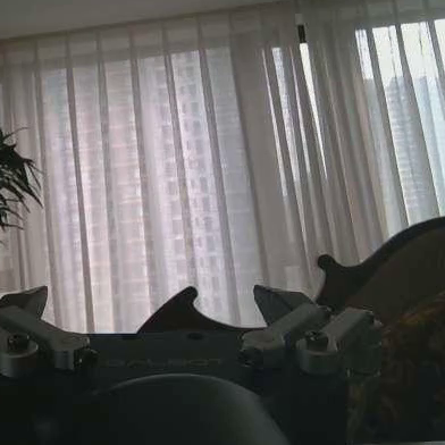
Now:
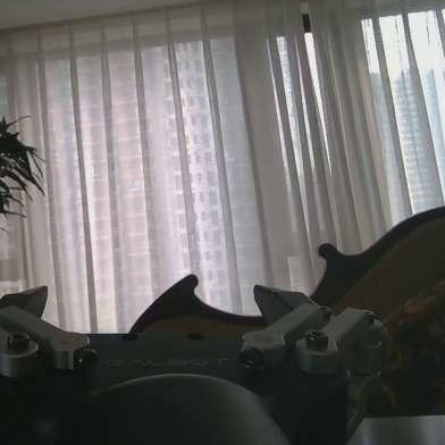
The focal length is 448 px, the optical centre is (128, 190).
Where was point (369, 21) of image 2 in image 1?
[363, 31]
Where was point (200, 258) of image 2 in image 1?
[195, 265]
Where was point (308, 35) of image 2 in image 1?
[303, 45]
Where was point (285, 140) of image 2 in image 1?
[281, 149]
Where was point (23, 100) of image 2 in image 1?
[19, 110]
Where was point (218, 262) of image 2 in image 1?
[214, 269]
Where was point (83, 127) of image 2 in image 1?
[78, 135]
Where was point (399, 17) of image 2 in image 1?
[392, 28]
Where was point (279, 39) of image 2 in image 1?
[275, 49]
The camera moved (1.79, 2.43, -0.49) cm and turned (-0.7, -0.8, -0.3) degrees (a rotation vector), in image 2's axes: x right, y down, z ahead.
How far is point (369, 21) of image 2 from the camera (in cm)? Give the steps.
Same point in image 1: (363, 31)
Lens distortion: small
Corrected for the turn = (363, 31) rotated by (0.7, 0.8, 0.3) degrees = (373, 25)
Shift in x = 373 - 369 = 4 px, too small to triangulate
Estimated depth ~ 240.6 cm
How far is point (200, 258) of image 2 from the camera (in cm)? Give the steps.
Same point in image 1: (195, 265)
Lens distortion: small
Corrected for the turn = (195, 265) rotated by (0.7, 0.8, 0.3) degrees = (201, 260)
Shift in y = 260 - 258 = 2 px, too small to triangulate
Estimated depth ~ 235.0 cm
